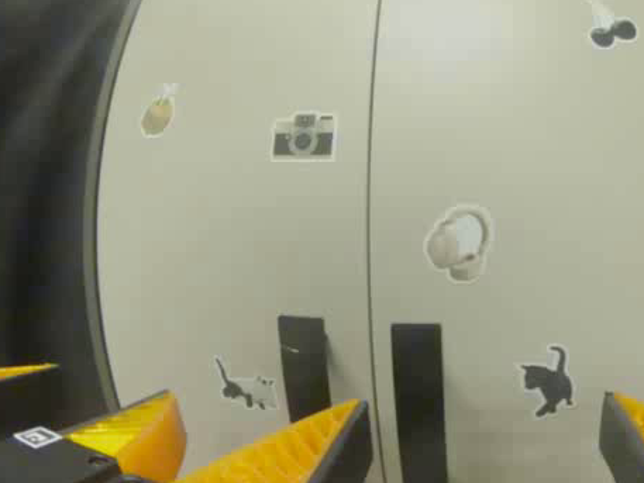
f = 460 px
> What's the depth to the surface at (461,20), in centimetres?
Estimated at 25.5 centimetres.
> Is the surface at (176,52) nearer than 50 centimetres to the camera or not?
Yep
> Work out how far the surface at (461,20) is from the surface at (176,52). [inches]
approx 9.0 inches
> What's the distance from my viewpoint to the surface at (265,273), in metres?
It's 0.302 metres away.
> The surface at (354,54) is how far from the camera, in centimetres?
It's about 28.0 centimetres away.
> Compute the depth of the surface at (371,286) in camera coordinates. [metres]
It's roughly 0.276 metres from the lens.
